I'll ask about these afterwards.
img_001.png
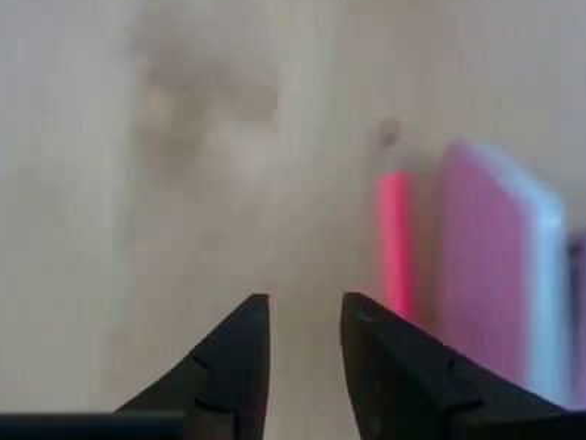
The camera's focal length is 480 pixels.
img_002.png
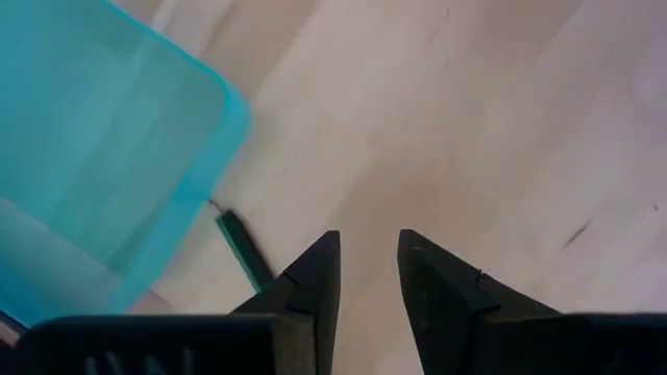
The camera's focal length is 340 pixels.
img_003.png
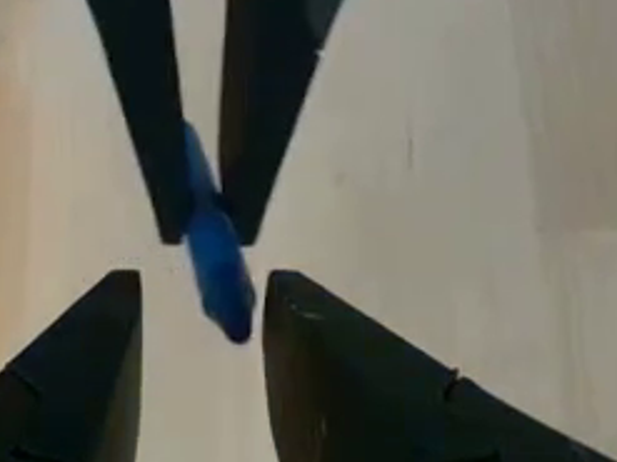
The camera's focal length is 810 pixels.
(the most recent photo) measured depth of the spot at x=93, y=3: 11.4 centimetres
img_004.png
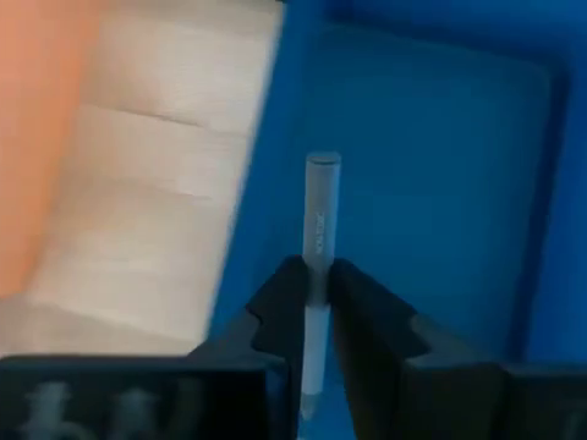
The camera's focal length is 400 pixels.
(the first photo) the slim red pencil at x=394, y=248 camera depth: 13.9 centimetres
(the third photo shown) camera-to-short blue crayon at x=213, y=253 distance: 12.7 centimetres
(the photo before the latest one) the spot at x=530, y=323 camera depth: 26.7 centimetres
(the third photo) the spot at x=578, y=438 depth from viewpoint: 25.9 centimetres
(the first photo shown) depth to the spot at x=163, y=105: 14.4 centimetres
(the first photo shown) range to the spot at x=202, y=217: 14.2 centimetres
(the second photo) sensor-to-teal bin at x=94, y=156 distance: 25.2 centimetres
